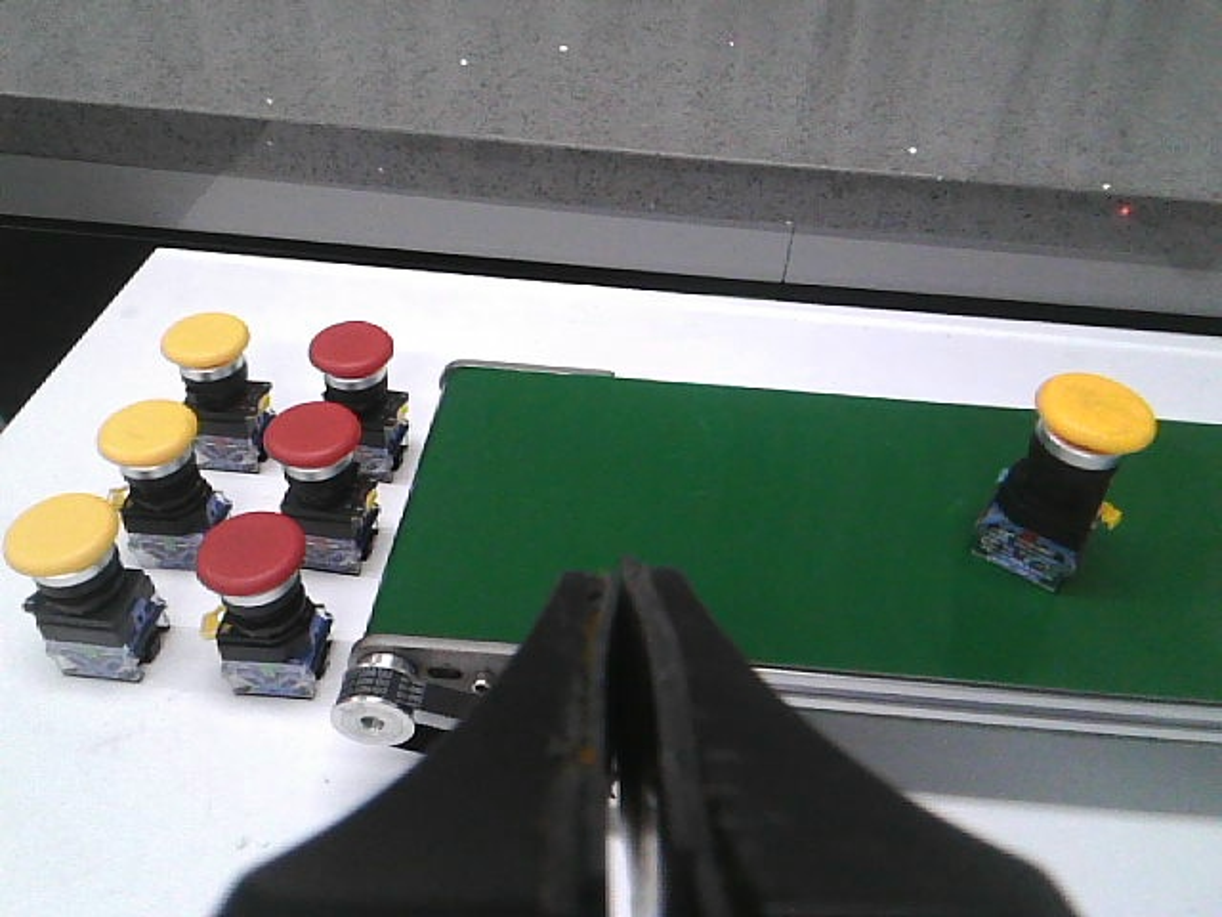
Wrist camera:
Input: If the red button near [252, 553] were moved slightly leftward in the frame, would it get farther from the yellow button near [65, 533] in the image?
Options: no | yes
Output: no
Input: If this picture were rotated 180 degrees, would the yellow button near [65, 533] end up to the left or right of the red button near [252, 553]?
Options: right | left
Output: right
